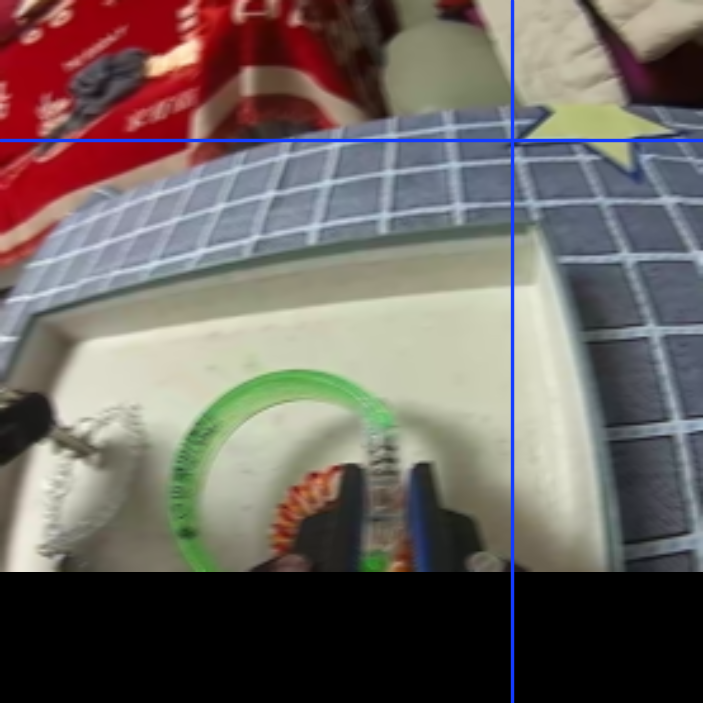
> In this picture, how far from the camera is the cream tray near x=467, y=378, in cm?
16 centimeters
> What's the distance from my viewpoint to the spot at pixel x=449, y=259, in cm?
18 centimeters
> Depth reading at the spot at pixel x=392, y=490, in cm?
11 centimeters
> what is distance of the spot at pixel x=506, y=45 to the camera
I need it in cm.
47 centimeters
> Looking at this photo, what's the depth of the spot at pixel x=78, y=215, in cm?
39 centimeters
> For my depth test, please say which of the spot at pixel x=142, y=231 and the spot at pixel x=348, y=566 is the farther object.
the spot at pixel x=142, y=231
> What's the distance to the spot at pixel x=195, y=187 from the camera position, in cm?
34 centimeters
